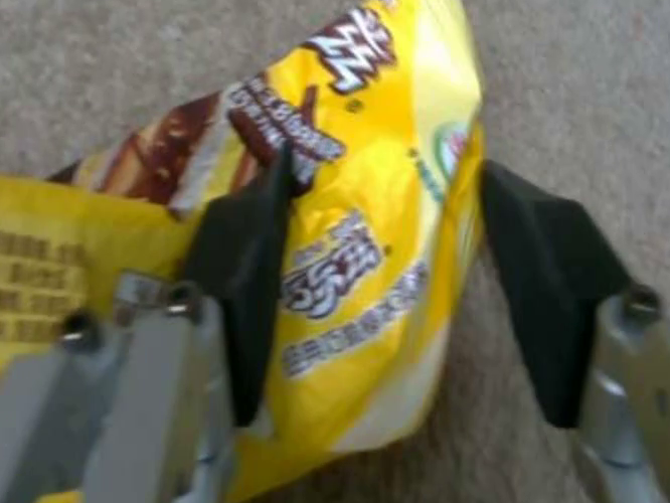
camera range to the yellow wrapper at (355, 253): 11.0cm
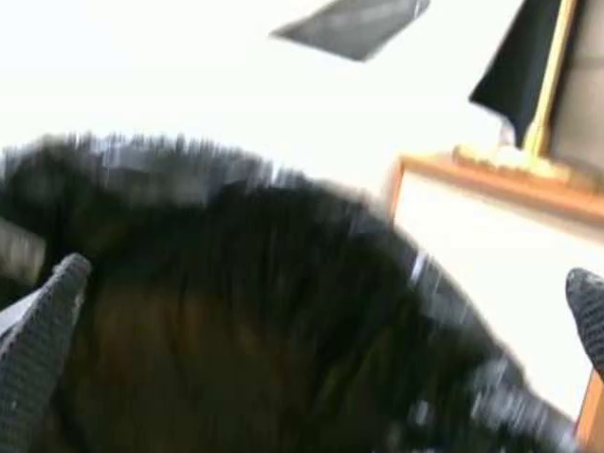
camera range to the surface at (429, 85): 78.9cm
